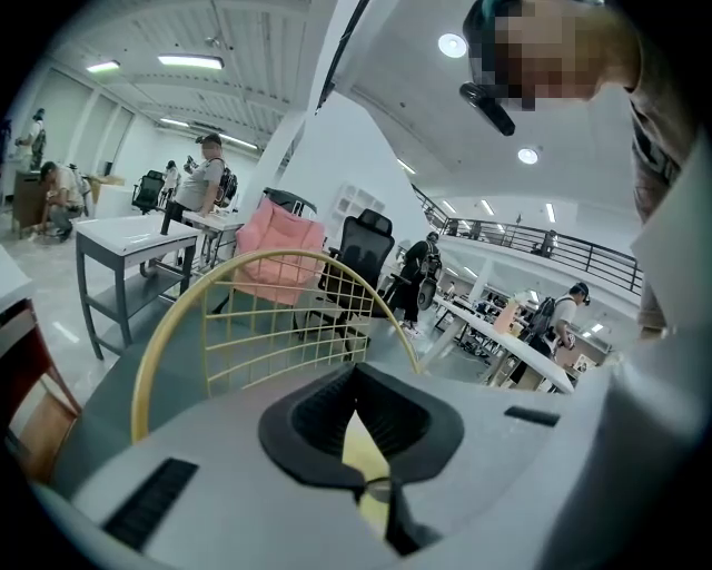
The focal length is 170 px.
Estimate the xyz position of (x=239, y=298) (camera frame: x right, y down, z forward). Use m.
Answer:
(-0.987, 0.165, 1.285)

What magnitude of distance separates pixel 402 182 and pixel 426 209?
3.297 m

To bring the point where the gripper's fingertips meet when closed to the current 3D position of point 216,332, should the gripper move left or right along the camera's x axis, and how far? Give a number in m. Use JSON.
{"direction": "left", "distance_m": 0.879}

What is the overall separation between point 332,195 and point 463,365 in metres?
3.898

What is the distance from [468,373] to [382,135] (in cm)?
491.8

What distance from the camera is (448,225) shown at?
6457 mm

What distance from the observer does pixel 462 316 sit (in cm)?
52.9

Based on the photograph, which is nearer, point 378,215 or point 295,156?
point 378,215

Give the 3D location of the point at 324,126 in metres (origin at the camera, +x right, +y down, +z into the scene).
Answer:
(-0.576, -3.023, 2.576)

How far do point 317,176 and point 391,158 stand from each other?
5.811ft

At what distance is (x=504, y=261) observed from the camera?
4036 mm

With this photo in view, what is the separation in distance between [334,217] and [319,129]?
1.821 meters

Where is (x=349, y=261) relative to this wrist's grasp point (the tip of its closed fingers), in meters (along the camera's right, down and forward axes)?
(-0.042, -0.222, 1.368)

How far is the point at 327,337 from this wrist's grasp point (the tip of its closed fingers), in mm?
1374

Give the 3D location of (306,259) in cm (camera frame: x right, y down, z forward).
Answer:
(-36.4, -15.5, 126.0)

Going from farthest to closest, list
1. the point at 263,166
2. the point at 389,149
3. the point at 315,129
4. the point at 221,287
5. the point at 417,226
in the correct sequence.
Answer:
the point at 417,226 → the point at 389,149 → the point at 315,129 → the point at 263,166 → the point at 221,287

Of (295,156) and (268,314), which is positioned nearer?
(268,314)

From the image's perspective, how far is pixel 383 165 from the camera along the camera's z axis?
327.3cm

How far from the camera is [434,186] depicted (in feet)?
25.804

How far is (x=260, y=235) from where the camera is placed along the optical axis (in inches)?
48.85

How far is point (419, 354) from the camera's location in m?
1.936

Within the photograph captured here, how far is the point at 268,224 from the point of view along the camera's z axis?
1346 millimetres

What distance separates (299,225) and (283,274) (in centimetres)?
64.1

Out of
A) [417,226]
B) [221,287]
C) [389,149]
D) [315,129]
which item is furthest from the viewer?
[417,226]

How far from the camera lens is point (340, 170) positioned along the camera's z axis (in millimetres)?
3006

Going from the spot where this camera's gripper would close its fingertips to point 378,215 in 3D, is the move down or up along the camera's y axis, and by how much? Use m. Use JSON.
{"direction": "up", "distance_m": 0.661}

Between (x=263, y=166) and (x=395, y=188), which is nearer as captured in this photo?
(x=263, y=166)
